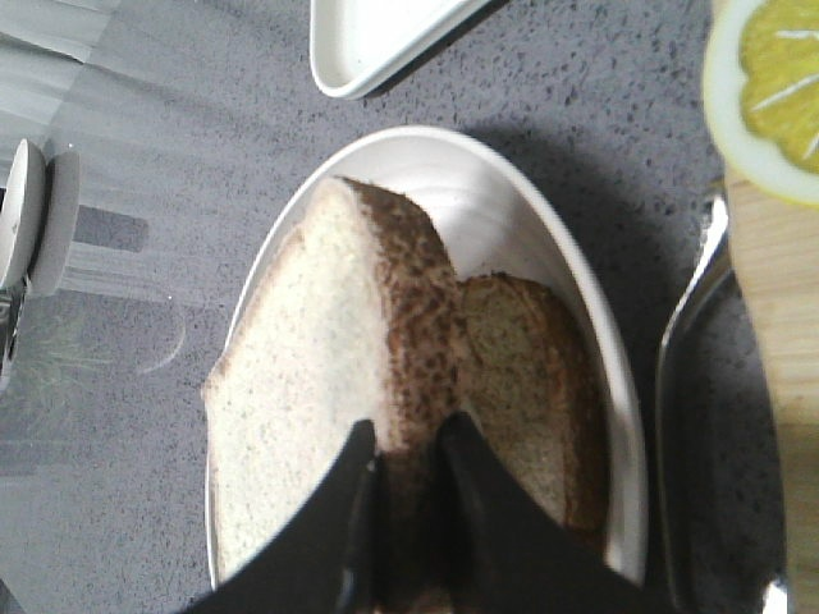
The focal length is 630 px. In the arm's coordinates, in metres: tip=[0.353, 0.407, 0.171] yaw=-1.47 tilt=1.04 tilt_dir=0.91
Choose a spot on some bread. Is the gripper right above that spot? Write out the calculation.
Bread: at (535, 399)
Spot straight below the gripper: (535, 464)
Error right in the picture ≈ 0.001 m
Error up in the picture ≈ 0.014 m
Picture right, in the arm's axes = (cos(yaw), sin(yaw)) = (cos(-1.47), sin(-1.47)) = (0.101, -0.995)
Picture up, in the arm's axes = (-sin(yaw), cos(yaw)) = (0.995, 0.101)
Move = error right · picture right + error up · picture up = 0.001 · (0.101, -0.995) + 0.014 · (0.995, 0.101) = (0.014, 0.000) m
New position = tip + move = (0.353, 0.407) + (0.014, 0.000) = (0.367, 0.407) m
Distance to move = √(0.014² + 0.000²) = 0.014 m
Lined up (within 0.02 m)? 0.014 < 0.02, so yes
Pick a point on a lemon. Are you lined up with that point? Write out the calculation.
Lemon: at (760, 76)
Spot straight below the gripper: (535, 464)
Error right in the picture ≈ 0.055 m
Error up in the picture ≈ 0.067 m
Picture right, in the arm's axes = (cos(yaw), sin(yaw)) = (cos(-1.47), sin(-1.47)) = (0.101, -0.995)
Picture up, in the arm's axes = (-sin(yaw), cos(yaw)) = (0.995, 0.101)
Move = error right · picture right + error up · picture up = 0.055 · (0.101, -0.995) + 0.067 · (0.995, 0.101) = (0.072, -0.048) m
New position = tip + move = (0.353, 0.407) + (0.072, -0.048) = (0.425, 0.359) m
Distance to move = √(0.072² + (-0.048)²) = 0.087 m
Lined up (within 0.02 m)? 0.087 ≥ 0.02, so no
